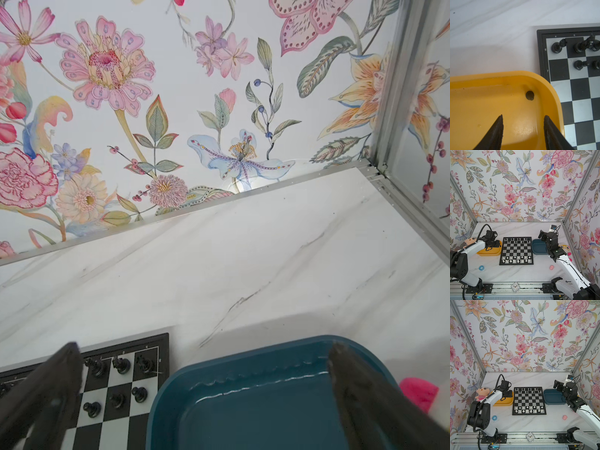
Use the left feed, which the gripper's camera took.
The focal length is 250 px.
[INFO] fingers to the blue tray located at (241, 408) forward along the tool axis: 10.7 cm
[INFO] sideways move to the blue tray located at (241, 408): right: 4.9 cm
